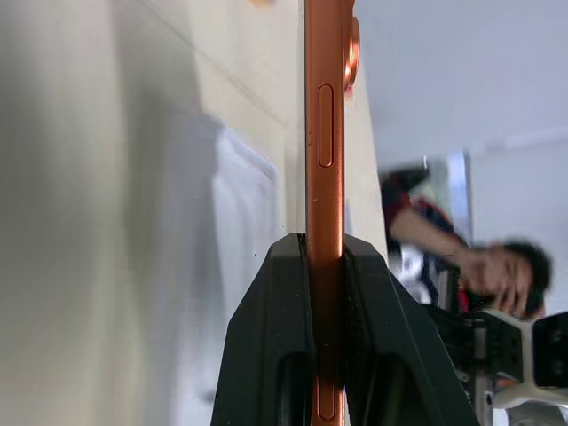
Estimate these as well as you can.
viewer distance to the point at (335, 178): 7.7 cm.
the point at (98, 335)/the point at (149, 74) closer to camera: The point at (98, 335).
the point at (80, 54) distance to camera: 15.7 cm.
